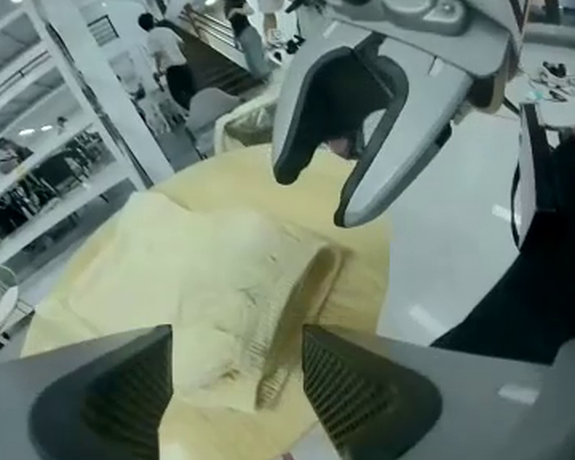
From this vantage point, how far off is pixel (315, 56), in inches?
5.0in
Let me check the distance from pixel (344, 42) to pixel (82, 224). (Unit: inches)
111.1in
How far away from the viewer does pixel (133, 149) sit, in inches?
65.3in
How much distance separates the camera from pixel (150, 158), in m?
1.791m
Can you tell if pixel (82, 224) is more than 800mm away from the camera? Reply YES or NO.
YES
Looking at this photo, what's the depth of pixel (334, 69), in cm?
13.0cm
